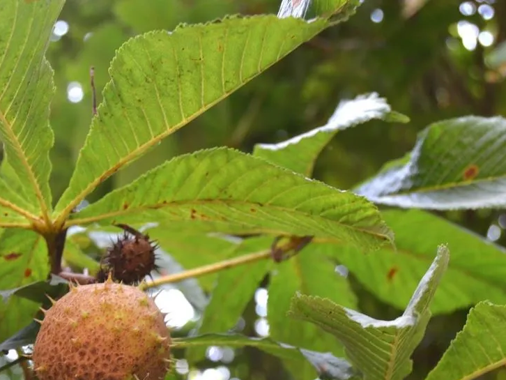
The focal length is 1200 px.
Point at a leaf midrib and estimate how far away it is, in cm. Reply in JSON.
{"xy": [218, 201], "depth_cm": 44.4}
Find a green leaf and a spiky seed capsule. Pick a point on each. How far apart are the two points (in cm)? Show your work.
Green leaf: pixel (240, 201), depth ≈ 44.1 cm
Spiky seed capsule: pixel (104, 351), depth ≈ 41.9 cm
Offset across the image ≈ 7.3 cm
Depth offset = 44.1 - 41.9 = 2.2 cm
Distance = √(offset across the image² + depth offset²) = √(7.3² + 2.2²) = 7.6 cm
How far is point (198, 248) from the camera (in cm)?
63.2
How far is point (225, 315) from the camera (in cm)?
60.5
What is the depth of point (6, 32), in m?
0.396
